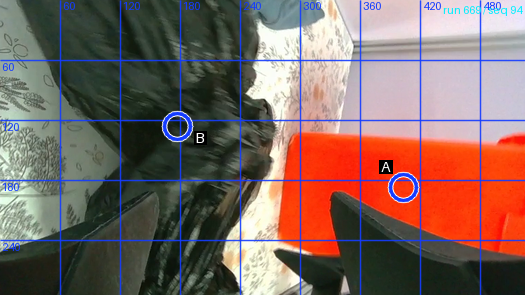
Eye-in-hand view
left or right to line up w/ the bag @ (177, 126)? left
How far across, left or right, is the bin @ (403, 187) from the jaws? 26.0 centimeters right
